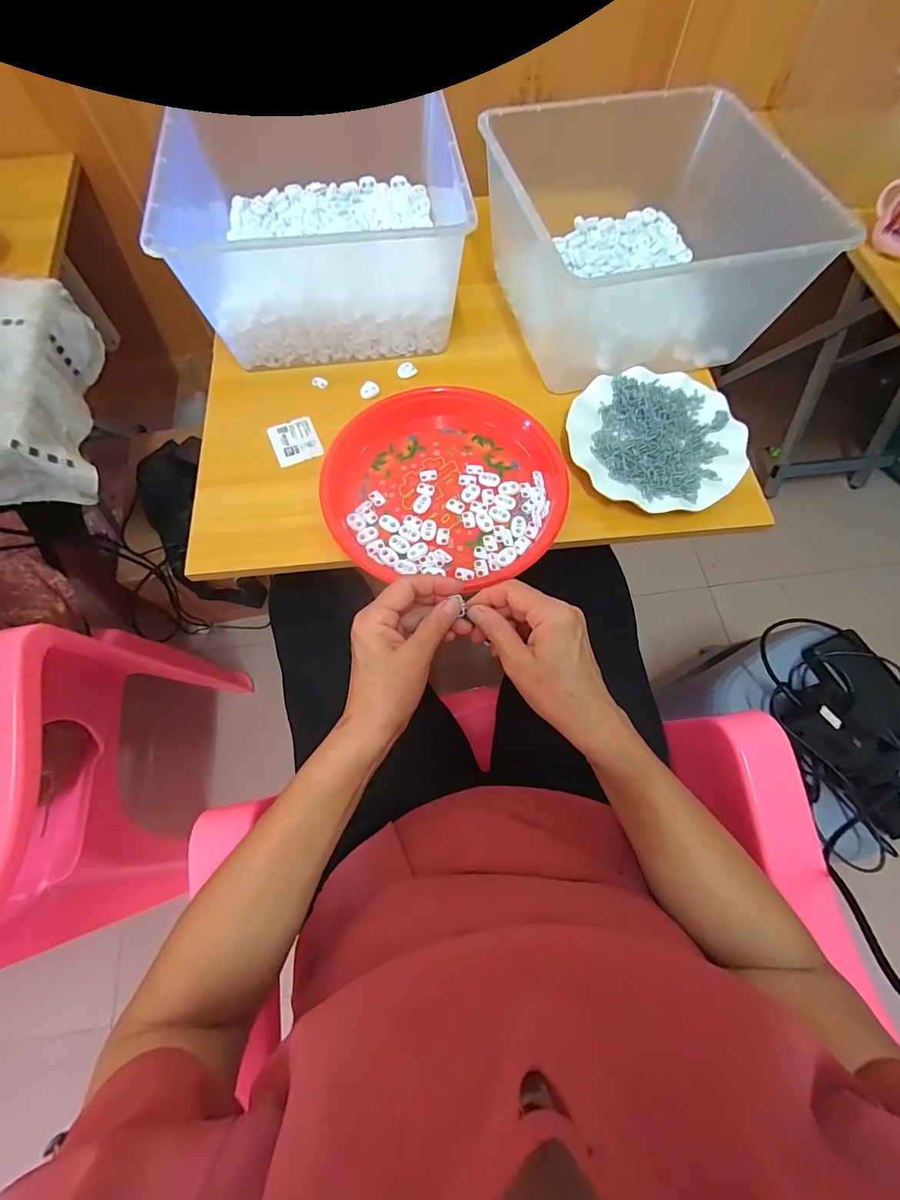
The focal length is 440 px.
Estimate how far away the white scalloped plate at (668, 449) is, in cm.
47.4
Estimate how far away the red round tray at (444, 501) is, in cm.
45.3
